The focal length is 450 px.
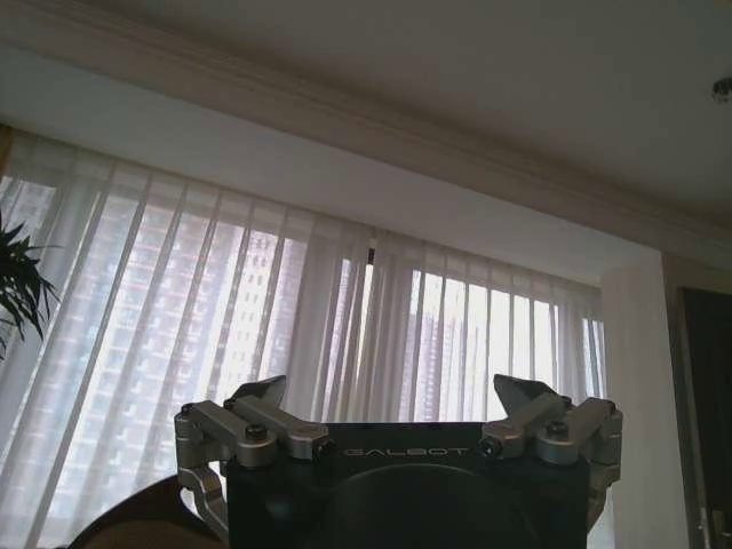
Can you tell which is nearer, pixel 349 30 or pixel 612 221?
pixel 349 30

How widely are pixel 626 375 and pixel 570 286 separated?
952 mm

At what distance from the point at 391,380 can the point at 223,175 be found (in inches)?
56.23

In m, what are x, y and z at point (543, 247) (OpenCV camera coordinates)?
(0.973, -0.172, 2.487)

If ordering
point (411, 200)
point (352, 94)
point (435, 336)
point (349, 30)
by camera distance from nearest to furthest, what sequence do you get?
point (349, 30), point (352, 94), point (411, 200), point (435, 336)

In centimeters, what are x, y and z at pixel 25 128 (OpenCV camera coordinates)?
(-156.9, -68.9, 206.3)

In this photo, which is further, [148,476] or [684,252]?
[684,252]

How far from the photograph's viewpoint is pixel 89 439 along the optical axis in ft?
6.559

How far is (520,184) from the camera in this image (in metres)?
2.090

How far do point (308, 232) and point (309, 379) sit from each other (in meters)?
0.834

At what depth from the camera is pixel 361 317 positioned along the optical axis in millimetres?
2628

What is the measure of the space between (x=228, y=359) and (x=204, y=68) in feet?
4.417

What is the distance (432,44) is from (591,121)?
75.9 centimetres

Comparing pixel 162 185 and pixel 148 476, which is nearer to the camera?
pixel 148 476

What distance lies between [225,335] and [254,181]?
799 mm

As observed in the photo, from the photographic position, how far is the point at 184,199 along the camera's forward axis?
2.424 m

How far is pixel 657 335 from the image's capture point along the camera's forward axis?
2236 mm

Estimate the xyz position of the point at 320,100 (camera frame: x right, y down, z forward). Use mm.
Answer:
(-188, -721, 1819)

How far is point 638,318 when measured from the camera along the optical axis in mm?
2359

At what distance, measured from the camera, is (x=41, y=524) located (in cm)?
186.9

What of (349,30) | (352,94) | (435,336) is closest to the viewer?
(349,30)

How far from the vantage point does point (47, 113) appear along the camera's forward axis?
190.9cm

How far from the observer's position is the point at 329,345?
2498mm
